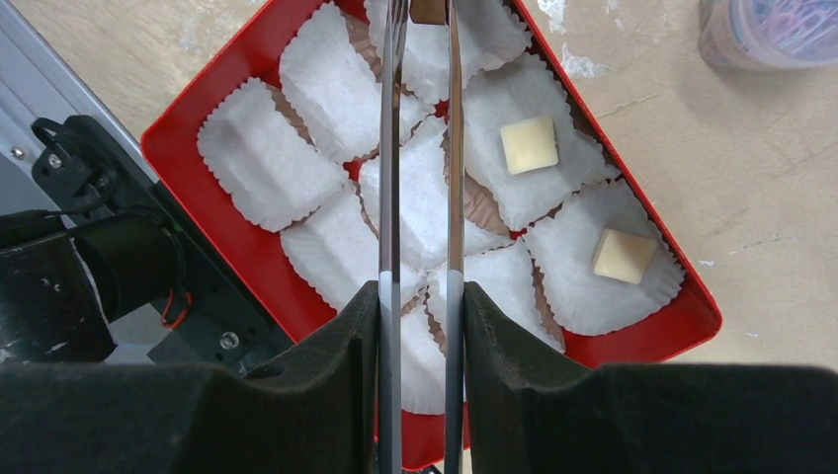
Prompt: Please say distance from gripper finger tip until the red box @ (685, 323). In cm, please.
Response: about 15.4 cm

